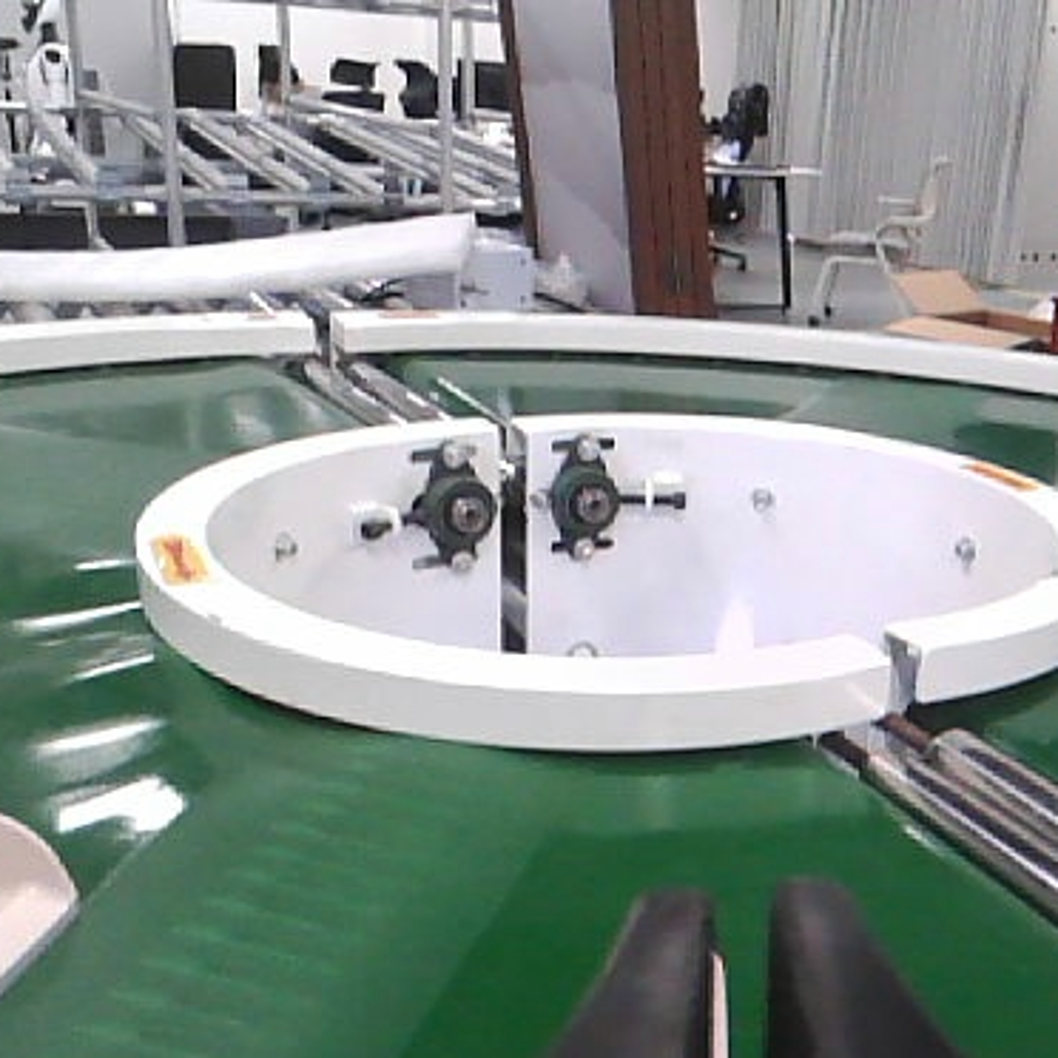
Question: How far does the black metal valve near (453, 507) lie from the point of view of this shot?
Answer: It's 43.8 in away.

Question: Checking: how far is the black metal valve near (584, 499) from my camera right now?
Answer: Close to 46.4 in.

